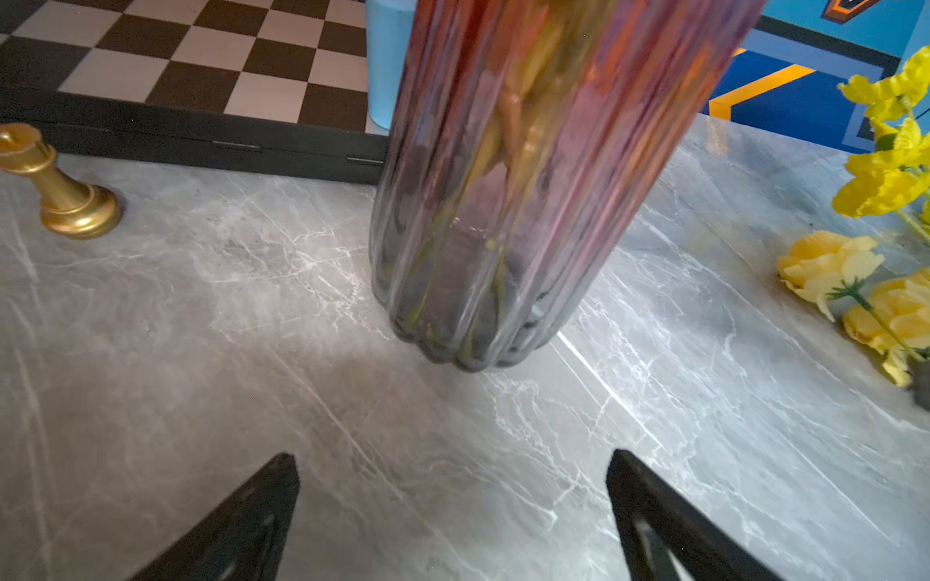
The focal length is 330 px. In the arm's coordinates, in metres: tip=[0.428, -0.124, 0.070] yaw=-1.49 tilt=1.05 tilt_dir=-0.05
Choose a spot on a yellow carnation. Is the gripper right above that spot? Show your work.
Yellow carnation: at (828, 259)
Where the gripper would land: (427, 480)
Offset right in the image ~ 0.253 m
Offset up in the image ~ 0.117 m
Image right, in the arm's axes = (cos(yaw), sin(yaw)) = (cos(-1.49), sin(-1.49)) = (0.081, -0.997)
Image up, in the arm's axes = (-sin(yaw), cos(yaw)) = (0.997, 0.081)
Move = offset right * image right + offset up * image up = 0.253 * (0.081, -0.997) + 0.117 * (0.997, 0.081) = (0.137, -0.243) m
Goal = tip + move = (0.428, -0.124) + (0.137, -0.243) = (0.565, -0.367) m
Length of the move = sqrt(0.137**2 + (-0.243)**2) = 0.279 m
Lined up (within 0.02 m)? 0.279 >= 0.02, so no
